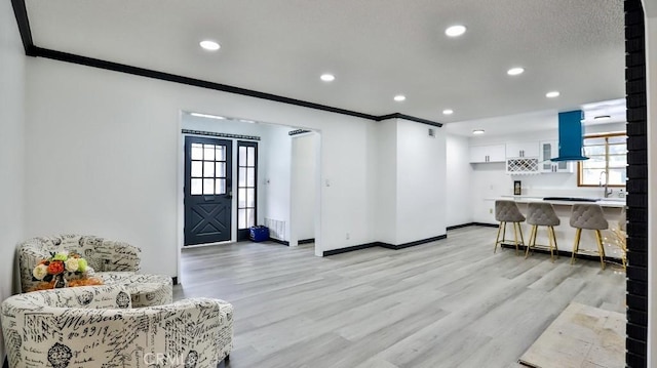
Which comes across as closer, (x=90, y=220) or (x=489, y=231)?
(x=90, y=220)

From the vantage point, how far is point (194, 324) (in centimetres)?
153

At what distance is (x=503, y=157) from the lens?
28.7 ft

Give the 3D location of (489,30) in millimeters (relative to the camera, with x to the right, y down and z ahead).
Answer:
(1320, -1265, 2686)

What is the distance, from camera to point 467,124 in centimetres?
745

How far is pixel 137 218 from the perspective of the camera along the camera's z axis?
11.9ft

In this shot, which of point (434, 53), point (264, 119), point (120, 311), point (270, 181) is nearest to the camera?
point (120, 311)

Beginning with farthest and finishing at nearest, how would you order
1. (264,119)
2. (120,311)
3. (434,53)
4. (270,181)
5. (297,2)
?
(270,181) → (264,119) → (434,53) → (297,2) → (120,311)

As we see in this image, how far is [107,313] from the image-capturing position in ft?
4.37

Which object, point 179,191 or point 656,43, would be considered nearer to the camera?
point 656,43

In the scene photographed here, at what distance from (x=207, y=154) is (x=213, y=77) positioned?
9.61ft

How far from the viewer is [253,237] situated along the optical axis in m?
7.00

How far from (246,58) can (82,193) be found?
85.1 inches

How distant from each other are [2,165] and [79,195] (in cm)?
145

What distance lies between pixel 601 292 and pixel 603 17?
3.02 metres

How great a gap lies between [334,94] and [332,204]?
1885 millimetres

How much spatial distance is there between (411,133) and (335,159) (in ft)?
5.64

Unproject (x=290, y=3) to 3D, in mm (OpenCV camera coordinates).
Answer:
(-271, -1271, 2299)

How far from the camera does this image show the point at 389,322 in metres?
2.93

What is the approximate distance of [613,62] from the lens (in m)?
3.35

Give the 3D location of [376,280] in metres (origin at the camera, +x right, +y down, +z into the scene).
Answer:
(0.61, 1.23, 4.18)

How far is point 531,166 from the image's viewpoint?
827 centimetres

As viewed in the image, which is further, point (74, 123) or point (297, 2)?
point (74, 123)
